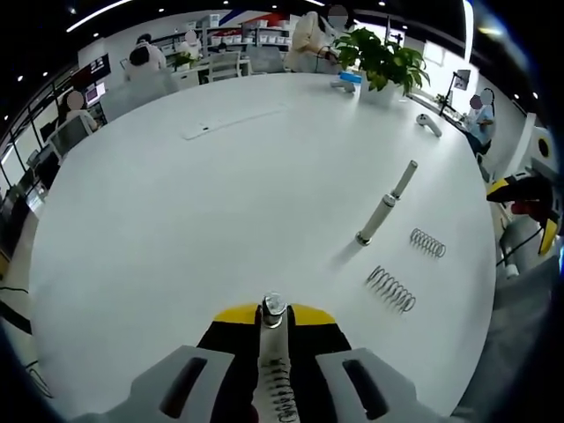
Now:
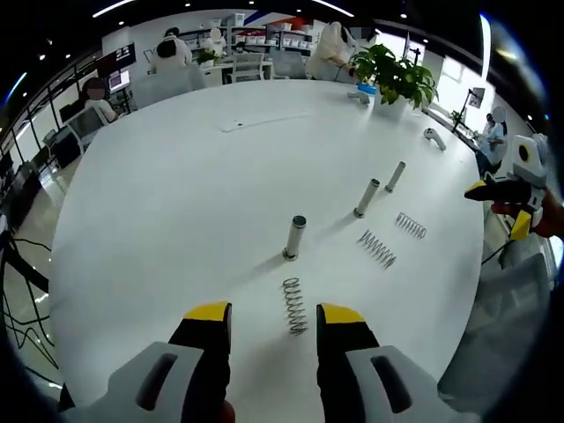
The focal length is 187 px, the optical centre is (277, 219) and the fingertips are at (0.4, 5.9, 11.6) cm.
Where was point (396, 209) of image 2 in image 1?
[408, 224]
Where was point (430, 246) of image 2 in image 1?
[449, 266]
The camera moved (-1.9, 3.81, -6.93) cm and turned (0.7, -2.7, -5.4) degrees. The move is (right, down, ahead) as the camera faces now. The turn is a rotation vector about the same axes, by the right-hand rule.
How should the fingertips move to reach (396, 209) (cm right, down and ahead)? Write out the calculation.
In image 1: (408, 224)
Lens distortion: too large to triangulate
Estimated depth ≈ 25.2 cm
Right of the camera ≈ 18.9 cm
Down from the camera ≈ -1.7 cm
From the fingertips = (right, down, depth) - fingertips = (18.9, -1.7, 25.2) - (0.4, 5.9, 11.6) = (18.5, -7.6, 13.6) cm
Between the fingers? no
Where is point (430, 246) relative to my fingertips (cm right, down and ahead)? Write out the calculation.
In image 1: (449, 266)
Lens distortion: too large to triangulate
Estimated depth ≈ 21.0 cm
Right of the camera ≈ 23.3 cm
Down from the camera ≈ 4.0 cm
From the fingertips = (right, down, depth) - fingertips = (23.3, 4.0, 21.0) - (0.4, 5.9, 11.6) = (22.9, -1.9, 9.4) cm
Between the fingers? no
